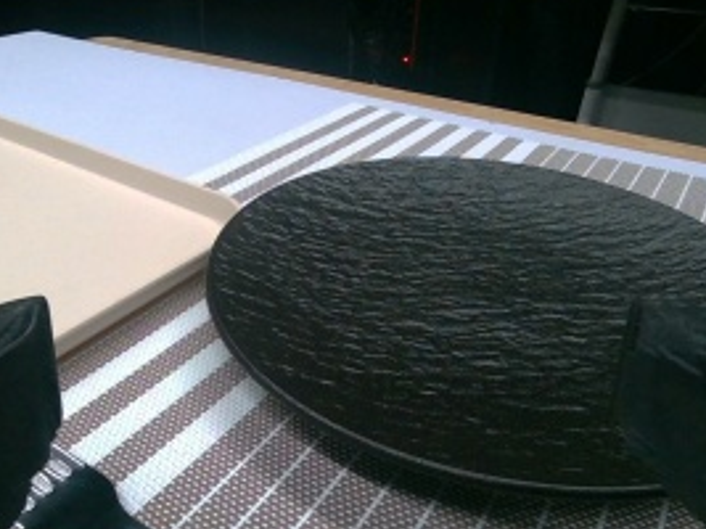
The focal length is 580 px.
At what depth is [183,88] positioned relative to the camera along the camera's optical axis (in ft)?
1.61

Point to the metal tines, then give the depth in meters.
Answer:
[70, 501], 0.147 meters

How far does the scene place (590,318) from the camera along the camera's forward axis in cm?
22.6

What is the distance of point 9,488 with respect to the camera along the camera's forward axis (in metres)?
0.07

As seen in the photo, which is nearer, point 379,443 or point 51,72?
point 379,443

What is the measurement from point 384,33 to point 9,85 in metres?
1.58

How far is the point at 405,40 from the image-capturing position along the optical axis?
6.188ft

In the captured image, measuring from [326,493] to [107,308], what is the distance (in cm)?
10.4

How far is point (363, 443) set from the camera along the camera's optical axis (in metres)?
0.15

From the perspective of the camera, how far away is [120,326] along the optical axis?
217mm

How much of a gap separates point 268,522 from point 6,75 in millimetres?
528

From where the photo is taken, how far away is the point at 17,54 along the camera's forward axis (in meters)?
0.58

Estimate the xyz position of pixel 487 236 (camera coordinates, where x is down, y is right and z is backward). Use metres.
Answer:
(-0.013, 0.061, -0.274)

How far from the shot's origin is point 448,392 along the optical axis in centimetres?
18.3

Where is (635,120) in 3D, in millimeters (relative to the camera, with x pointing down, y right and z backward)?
(-380, 740, -1626)

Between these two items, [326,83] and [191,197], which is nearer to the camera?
[191,197]

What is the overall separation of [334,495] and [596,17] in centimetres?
173.4

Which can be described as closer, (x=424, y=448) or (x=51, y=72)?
(x=424, y=448)
